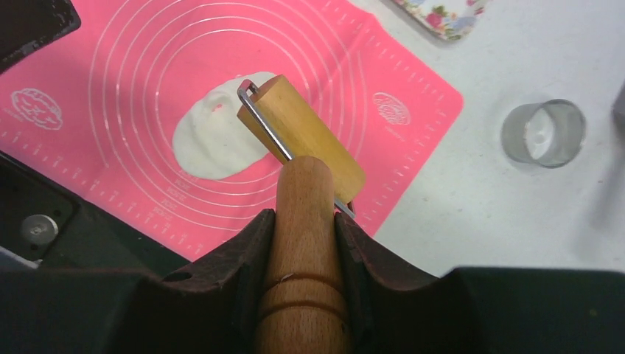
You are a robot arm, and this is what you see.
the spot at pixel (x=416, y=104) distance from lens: 0.332 meters
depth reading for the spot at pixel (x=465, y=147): 0.347 meters
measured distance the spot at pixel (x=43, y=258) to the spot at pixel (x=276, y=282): 0.323 meters
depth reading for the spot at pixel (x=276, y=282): 0.103 meters
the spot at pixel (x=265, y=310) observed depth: 0.098 meters
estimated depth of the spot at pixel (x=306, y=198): 0.133 meters
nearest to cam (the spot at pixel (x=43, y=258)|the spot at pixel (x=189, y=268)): The spot at pixel (x=189, y=268)
